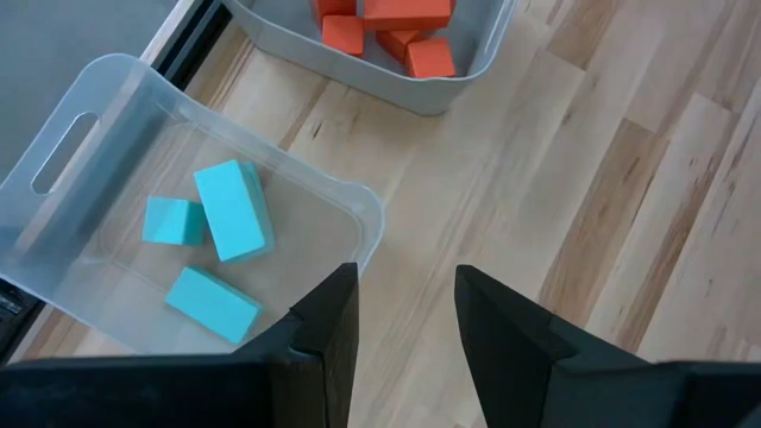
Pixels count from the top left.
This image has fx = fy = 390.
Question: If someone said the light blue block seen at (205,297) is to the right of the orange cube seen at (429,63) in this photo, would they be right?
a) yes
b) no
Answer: b

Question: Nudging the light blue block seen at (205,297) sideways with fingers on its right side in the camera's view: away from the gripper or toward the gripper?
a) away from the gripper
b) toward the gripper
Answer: a

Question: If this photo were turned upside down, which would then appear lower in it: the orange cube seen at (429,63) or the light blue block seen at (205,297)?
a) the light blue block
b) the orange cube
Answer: b

